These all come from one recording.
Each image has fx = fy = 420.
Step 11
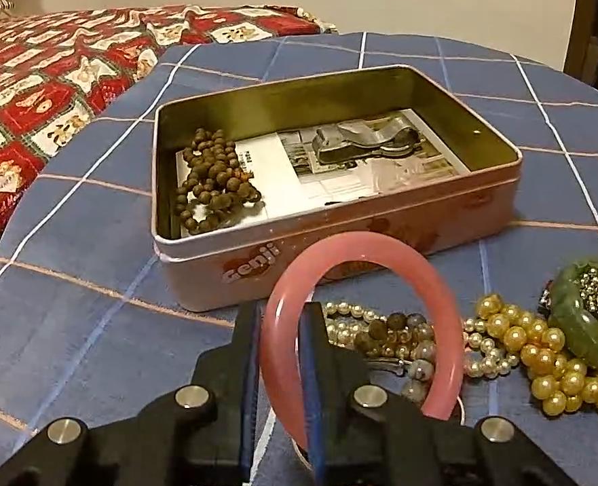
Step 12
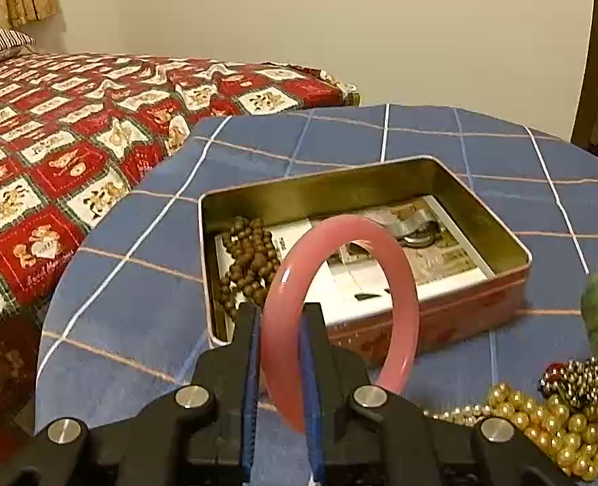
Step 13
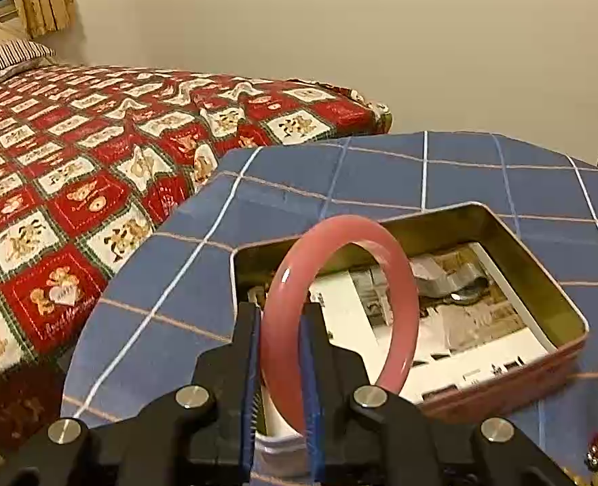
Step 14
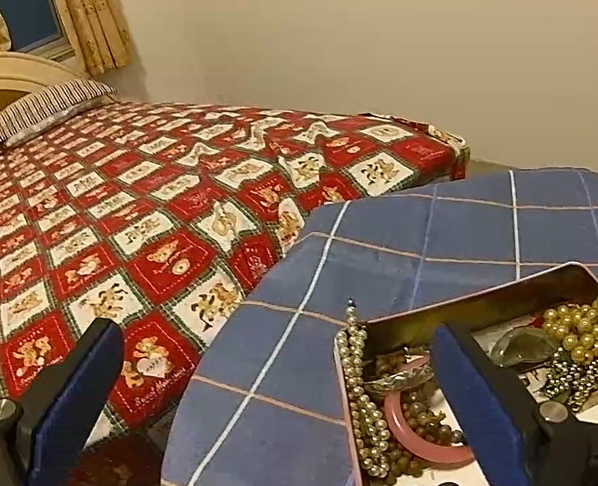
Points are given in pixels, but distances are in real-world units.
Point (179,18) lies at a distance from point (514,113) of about 198.4 centimeters.
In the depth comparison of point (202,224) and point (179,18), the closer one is point (202,224).
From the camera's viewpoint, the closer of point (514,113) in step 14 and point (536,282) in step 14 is point (536,282) in step 14.
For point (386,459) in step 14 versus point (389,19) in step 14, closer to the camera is point (386,459) in step 14.
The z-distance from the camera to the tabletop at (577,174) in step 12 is 38.5 centimeters.
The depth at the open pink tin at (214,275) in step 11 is 19.2 centimeters.
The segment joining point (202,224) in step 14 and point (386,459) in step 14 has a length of 37.0 centimeters.
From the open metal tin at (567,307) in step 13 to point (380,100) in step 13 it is 150.5 centimeters.
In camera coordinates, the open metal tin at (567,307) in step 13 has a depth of 22.1 centimeters.
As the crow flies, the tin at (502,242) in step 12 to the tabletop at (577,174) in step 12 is 21.8 centimeters.
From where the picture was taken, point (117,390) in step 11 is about 16.4 centimeters away.
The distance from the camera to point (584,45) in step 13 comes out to 98.0 centimeters.
